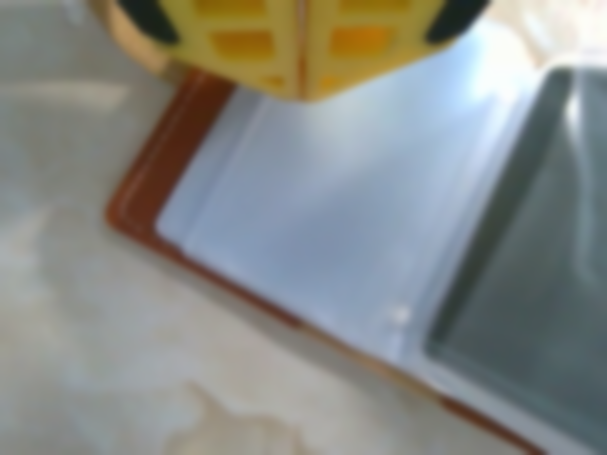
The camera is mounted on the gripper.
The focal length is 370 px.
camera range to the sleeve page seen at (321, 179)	10.6 cm.
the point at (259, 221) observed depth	10.3 cm.
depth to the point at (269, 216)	10.4 cm.
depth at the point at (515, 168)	11.2 cm.
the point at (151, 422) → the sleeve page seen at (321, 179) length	8.3 cm.
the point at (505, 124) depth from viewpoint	11.6 cm.
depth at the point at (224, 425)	10.7 cm.
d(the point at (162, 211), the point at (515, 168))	10.3 cm.
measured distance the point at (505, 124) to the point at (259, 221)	8.3 cm.
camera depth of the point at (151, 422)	10.3 cm.
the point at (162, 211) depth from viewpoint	9.9 cm.
